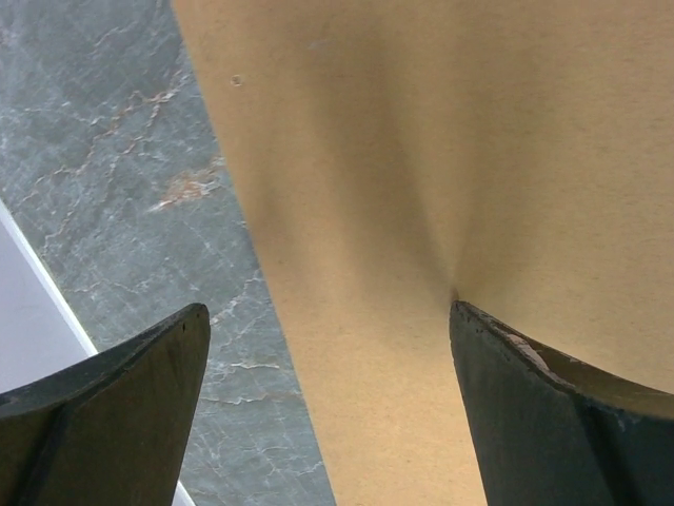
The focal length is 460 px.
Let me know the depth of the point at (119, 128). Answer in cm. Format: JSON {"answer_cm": 16.6}
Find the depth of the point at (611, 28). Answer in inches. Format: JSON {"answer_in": 4.1}
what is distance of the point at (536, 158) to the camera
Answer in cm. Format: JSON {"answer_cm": 12.1}
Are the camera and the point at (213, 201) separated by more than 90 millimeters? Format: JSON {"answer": true}
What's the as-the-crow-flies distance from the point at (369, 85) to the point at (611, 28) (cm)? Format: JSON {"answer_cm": 5.9}
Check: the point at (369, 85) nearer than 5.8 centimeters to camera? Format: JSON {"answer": false}
